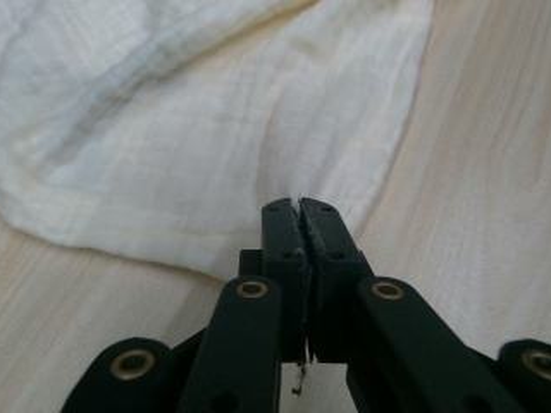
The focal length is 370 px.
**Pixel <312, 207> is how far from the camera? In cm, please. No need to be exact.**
10cm

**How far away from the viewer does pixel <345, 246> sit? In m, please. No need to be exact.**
0.08m

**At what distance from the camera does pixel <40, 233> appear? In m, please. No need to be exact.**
0.12m

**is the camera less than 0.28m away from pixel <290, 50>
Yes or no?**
yes

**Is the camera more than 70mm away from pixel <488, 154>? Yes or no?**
yes

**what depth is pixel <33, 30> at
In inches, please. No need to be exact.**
6in

